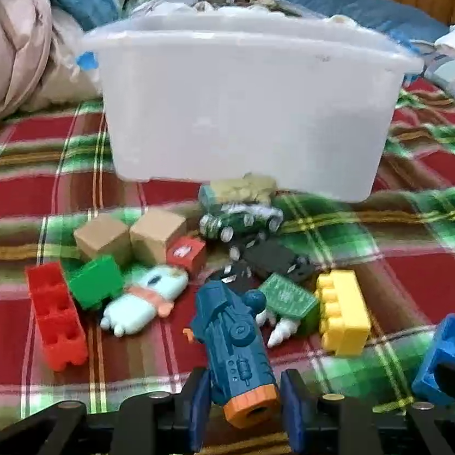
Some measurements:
> Suppose a camera move to centre the red brick at <54, 316> is too large. Which side of centre will the red brick at <54, 316> end up on, right or left?
right
> Taking max over x of the image's centre point and the yellow brick at <340, 310>, which would be picked, the centre or the object?
the object
> If a cursor moved straight across the picture from right to left, would it pass the green brick at <96, 280> before the yellow brick at <340, 310>?
no
